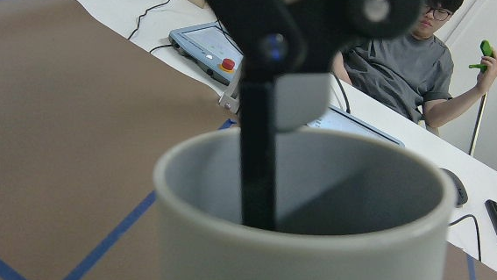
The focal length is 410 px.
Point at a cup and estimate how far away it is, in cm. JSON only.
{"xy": [357, 243], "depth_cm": 8.9}
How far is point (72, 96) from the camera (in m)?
0.504
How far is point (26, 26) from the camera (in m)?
0.586
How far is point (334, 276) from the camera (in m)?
0.090
